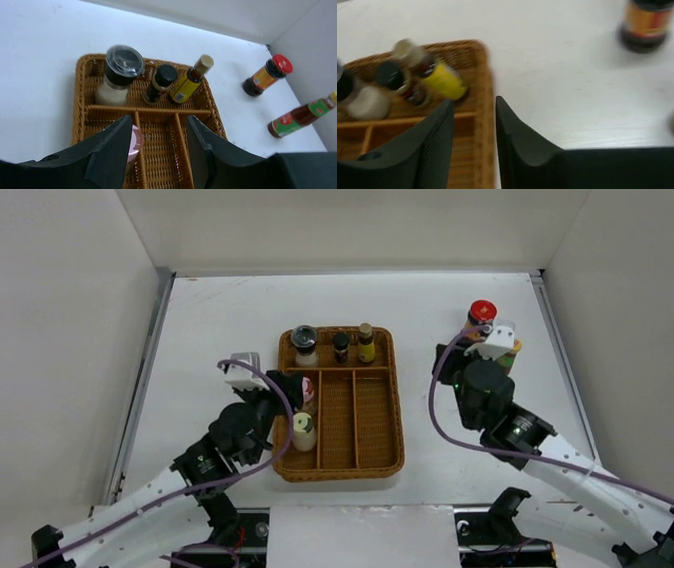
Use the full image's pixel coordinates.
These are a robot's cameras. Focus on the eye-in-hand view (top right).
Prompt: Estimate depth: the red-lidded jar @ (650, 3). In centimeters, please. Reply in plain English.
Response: 31.2 centimeters.

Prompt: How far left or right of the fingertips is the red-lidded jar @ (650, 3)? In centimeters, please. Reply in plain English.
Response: Looks like 19.9 centimeters right.

